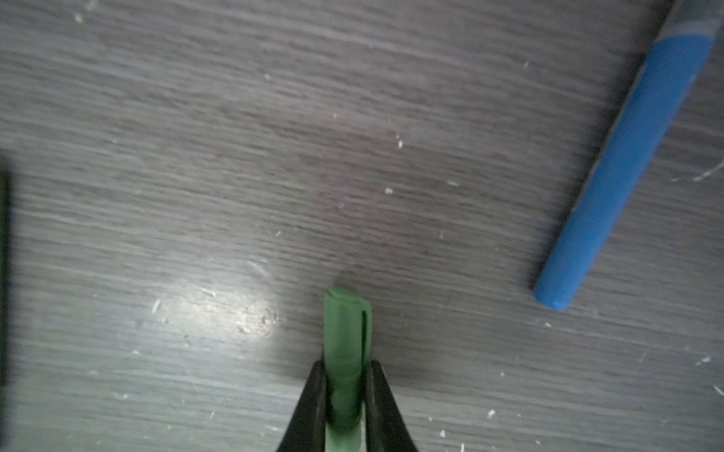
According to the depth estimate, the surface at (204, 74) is 7.6 centimeters from the camera.
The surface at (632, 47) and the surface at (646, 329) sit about 9.5 centimeters from each other.
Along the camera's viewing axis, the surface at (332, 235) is 8.8 centimeters out.
